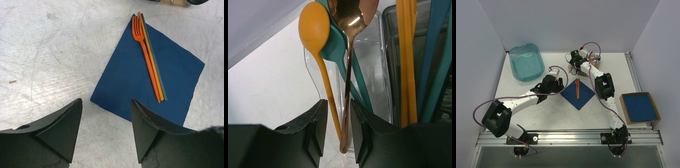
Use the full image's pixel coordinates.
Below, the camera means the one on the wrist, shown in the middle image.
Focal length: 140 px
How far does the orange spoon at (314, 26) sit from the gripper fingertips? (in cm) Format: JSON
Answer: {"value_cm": 7.7}
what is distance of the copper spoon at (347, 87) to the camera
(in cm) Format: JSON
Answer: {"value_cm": 13.6}
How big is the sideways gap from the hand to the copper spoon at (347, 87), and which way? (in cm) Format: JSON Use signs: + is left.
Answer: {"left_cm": -1.1}
